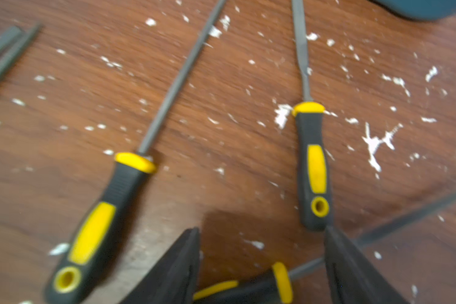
Which way and how far, on each of its three axes, should the hand travel to reach the yellow-handled file @ x=249, y=288, in mm?
=> 0mm to the left, 18mm down and 9mm back
